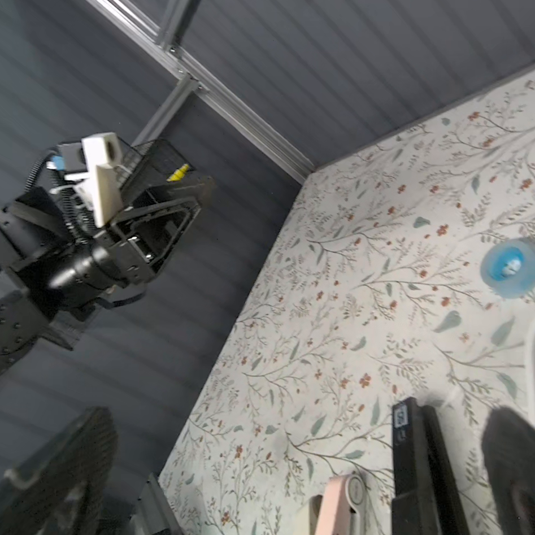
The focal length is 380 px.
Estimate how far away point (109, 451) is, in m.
0.093
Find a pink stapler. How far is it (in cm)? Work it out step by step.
Pixel: (340, 522)
Opposite edges: (318, 515), (364, 516)
Size in pixels = √((364 - 318)² + (516 - 515)²) = 46 px
Actual size ≈ 4.4 cm
Depth = focal length · actual size / size in pixels = 380 · 4.4 / 46 = 36.3 cm
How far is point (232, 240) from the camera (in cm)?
93.5
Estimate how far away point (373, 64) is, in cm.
69.8
